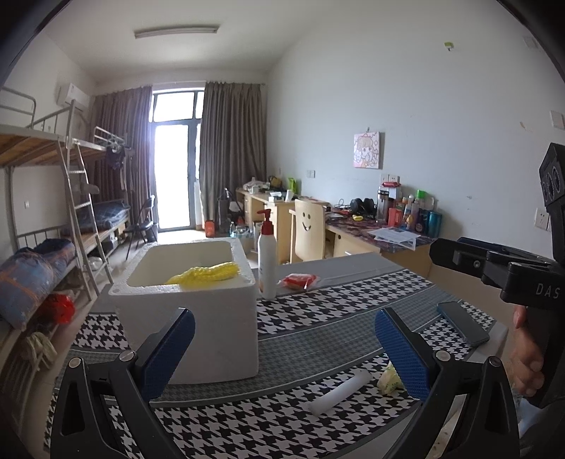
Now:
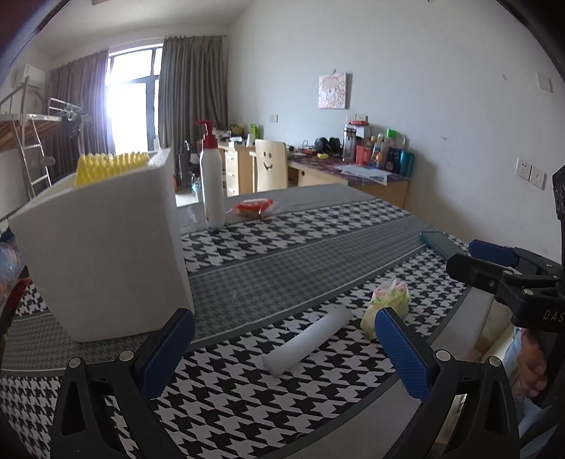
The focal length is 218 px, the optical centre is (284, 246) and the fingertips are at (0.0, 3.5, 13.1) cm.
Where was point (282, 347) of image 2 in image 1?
[321, 397]
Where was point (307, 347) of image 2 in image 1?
[338, 398]
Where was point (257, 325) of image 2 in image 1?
[304, 382]
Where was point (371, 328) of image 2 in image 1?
[384, 387]
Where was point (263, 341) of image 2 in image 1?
[308, 392]
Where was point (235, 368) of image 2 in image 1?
[288, 409]
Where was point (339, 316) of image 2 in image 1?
[363, 377]
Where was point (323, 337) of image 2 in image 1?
[350, 391]
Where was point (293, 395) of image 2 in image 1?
[327, 428]
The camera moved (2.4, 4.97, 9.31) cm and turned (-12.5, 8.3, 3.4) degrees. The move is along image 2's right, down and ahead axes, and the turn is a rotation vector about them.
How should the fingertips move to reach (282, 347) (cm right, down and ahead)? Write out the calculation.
Same point in image 1: (321, 397)
Lens distortion: too large to triangulate
Depth by eye ≈ 18.1 cm
Right of the camera ≈ -0.2 cm
Down from the camera ≈ 9.1 cm
Offset = (right, down, depth) − fingertips = (-0.2, 9.1, 18.1) − (0.0, 3.5, 13.1) = (-0.2, 5.6, 5.0) cm
Between the fingers? no
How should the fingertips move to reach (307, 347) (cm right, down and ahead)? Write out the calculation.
Same point in image 1: (338, 398)
Lens distortion: too large to triangulate
Depth by eye ≈ 18.1 cm
Right of the camera ≈ 2.1 cm
Down from the camera ≈ 9.1 cm
Offset = (right, down, depth) − fingertips = (2.1, 9.1, 18.1) − (0.0, 3.5, 13.1) = (2.1, 5.6, 5.0) cm
Between the fingers? no
